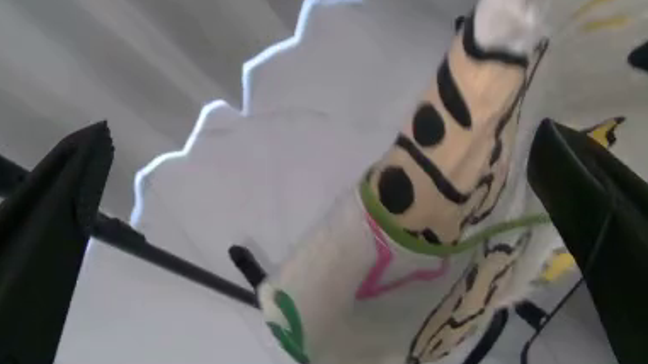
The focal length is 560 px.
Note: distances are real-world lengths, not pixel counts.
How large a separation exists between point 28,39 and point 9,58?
0.181ft

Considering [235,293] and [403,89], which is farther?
[403,89]

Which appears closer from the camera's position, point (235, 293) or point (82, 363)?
point (235, 293)

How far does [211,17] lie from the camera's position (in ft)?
4.342

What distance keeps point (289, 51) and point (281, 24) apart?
2.99 inches

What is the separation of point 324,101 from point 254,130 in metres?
0.199

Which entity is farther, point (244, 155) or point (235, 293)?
point (244, 155)

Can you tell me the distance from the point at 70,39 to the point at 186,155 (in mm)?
452

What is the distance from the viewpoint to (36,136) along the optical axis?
3.980 ft

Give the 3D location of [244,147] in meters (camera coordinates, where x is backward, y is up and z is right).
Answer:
(-1.411, 0.090, -0.207)

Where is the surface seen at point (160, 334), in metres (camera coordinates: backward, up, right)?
(-1.281, -0.356, -0.383)

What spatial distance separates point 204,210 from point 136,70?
38.3 centimetres

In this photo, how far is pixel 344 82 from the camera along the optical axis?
1367 mm

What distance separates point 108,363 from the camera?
1306 mm

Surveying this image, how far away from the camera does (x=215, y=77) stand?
1.428 meters

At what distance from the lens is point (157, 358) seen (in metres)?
1.257

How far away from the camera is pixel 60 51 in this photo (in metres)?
1.138

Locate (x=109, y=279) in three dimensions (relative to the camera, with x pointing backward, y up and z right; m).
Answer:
(-1.408, -0.255, -0.559)

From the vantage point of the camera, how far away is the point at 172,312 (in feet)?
4.232

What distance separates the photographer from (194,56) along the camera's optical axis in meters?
1.352

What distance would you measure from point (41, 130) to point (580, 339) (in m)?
1.131
